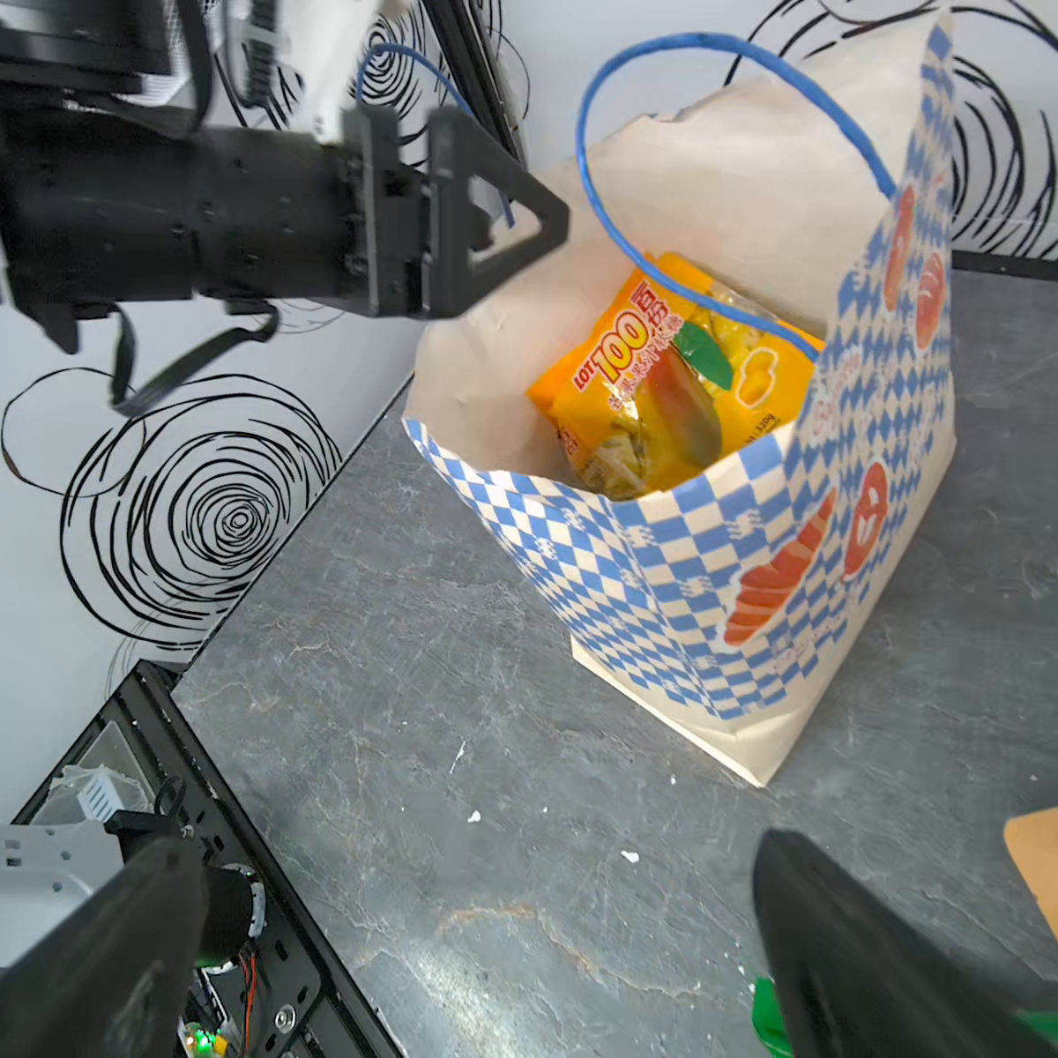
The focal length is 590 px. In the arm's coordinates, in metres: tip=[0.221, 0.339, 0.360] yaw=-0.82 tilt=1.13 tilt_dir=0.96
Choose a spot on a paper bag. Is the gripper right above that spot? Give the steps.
Paper bag: pixel (744, 185)
Going straight down, the gripper lands at: (706, 939)
Offset right in the image ≈ 0.125 m
Offset up in the image ≈ 0.357 m
Image right, in the arm's axes = (cos(yaw), sin(yaw)) = (cos(-0.82), sin(-0.82)) = (0.682, -0.731)
Image up, in the arm's axes = (-sin(yaw), cos(yaw)) = (0.731, 0.682)
Move = offset right * image right + offset up * image up = 0.125 * (0.682, -0.731) + 0.357 * (0.731, 0.682) = (0.346, 0.152) m
Target = tip + move = (0.221, 0.339) + (0.346, 0.152) = (0.567, 0.491) m
Distance to move = sqrt(0.346^2 + 0.152^2) = 0.378 m
Lined up (within 0.02 m)? 0.378 >= 0.02, so no
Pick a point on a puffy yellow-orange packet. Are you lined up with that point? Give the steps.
Puffy yellow-orange packet: pixel (680, 383)
Going straight down, the gripper lands at: (706, 939)
Offset right in the image ≈ 0.062 m (measured parallel to the ground, though from here the point appears left of the landing spot)
Offset up in the image ≈ 0.284 m
Image right, in the arm's axes = (cos(yaw), sin(yaw)) = (cos(-0.82), sin(-0.82)) = (0.682, -0.731)
Image up, in the arm's axes = (-sin(yaw), cos(yaw)) = (0.731, 0.682)
Move = offset right * image right + offset up * image up = 0.062 * (0.682, -0.731) + 0.284 * (0.731, 0.682) = (0.250, 0.148) m
Target = tip + move = (0.221, 0.339) + (0.250, 0.148) = (0.471, 0.487) m
Distance to move = sqrt(0.250^2 + 0.148^2) = 0.291 m
Lined up (within 0.02 m)? 0.291 >= 0.02, so no
